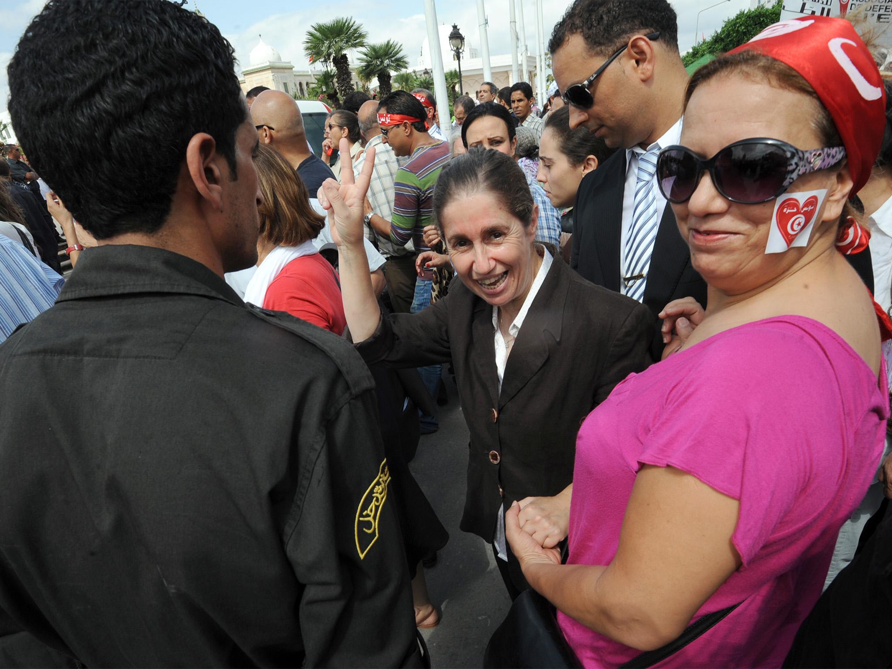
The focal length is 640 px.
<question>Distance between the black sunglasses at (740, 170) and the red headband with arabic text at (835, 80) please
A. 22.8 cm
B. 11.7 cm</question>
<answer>B</answer>
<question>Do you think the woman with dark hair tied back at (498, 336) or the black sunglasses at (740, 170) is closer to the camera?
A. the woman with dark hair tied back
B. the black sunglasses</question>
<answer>B</answer>
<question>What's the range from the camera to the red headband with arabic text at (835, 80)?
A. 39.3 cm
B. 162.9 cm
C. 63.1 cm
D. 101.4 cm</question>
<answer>C</answer>
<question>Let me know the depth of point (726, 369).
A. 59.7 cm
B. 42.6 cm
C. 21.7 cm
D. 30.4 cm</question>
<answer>A</answer>
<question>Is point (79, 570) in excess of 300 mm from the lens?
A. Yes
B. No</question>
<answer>A</answer>
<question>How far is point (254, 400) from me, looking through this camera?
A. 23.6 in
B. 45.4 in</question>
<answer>A</answer>
